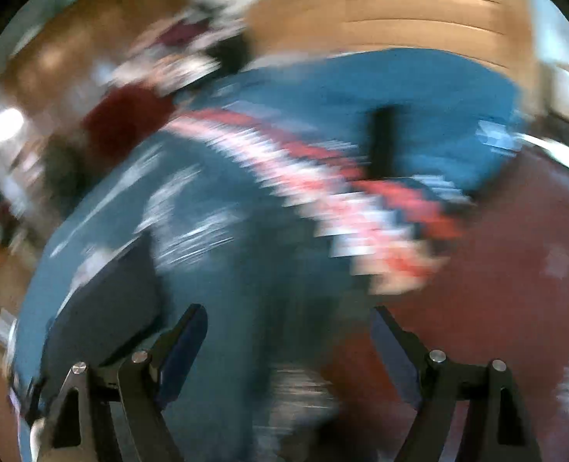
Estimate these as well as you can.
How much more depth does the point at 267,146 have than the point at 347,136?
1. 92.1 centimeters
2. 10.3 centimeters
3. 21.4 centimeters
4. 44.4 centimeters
2

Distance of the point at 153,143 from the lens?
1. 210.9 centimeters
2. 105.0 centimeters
2

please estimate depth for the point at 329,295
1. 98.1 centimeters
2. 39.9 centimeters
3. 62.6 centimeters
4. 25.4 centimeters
4

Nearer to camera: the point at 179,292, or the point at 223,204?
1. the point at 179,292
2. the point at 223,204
1

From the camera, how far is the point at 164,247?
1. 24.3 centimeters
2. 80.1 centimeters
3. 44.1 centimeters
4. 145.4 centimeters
3

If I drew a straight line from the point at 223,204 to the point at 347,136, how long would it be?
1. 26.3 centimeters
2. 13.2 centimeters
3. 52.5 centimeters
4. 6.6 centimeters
1

